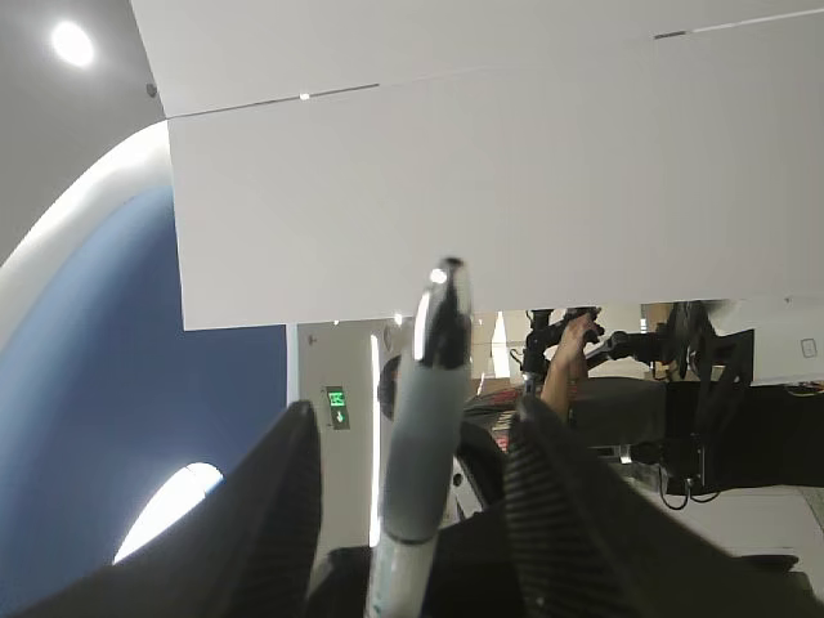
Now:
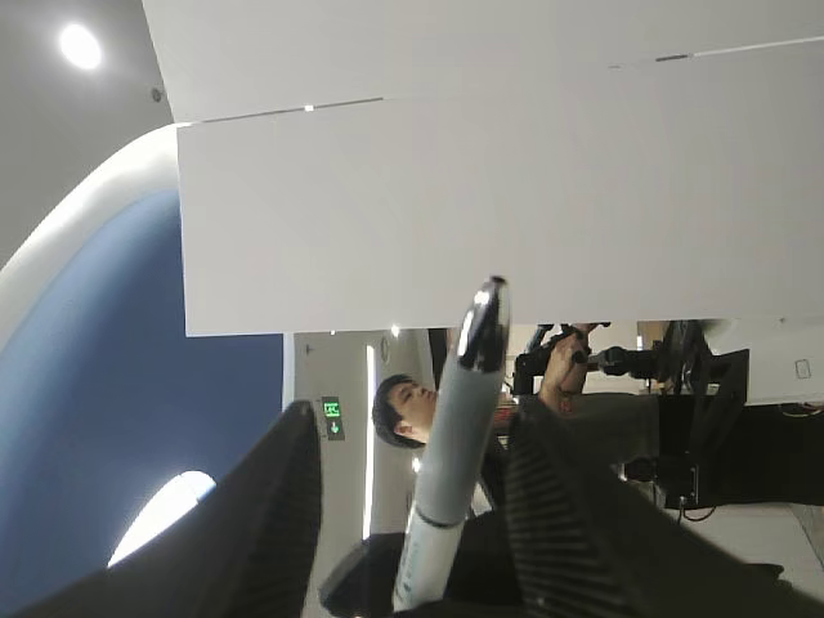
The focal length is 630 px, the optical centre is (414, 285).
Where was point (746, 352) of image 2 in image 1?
[750, 332]
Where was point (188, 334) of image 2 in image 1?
[186, 328]
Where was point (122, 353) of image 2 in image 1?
[125, 350]
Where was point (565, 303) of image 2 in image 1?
[561, 286]
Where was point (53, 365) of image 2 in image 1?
[55, 363]
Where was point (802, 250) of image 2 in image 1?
[806, 227]
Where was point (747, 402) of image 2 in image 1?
[753, 382]
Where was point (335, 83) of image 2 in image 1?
[327, 70]
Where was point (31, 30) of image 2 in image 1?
[22, 27]
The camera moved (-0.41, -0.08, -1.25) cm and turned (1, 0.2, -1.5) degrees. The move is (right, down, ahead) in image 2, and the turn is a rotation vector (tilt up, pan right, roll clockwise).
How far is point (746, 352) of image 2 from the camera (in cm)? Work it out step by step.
In image 1: (750, 332)
Lens distortion: small
Without the rotation = (750, 332) rotated by (-1, -0.2, 1.5) degrees = (746, 352)
Shift in x = 746 - 746 = 0 px, too small to triangulate
Depth by eye ≈ 160.8 cm
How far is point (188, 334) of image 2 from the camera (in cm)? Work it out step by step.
In image 1: (186, 328)
Lens distortion: small
Without the rotation = (186, 328) rotated by (-1, -0.2, 1.5) degrees = (182, 333)
Shift in x = 182 - 188 = -6 px, too small to triangulate
Depth by eye ≈ 127.0 cm
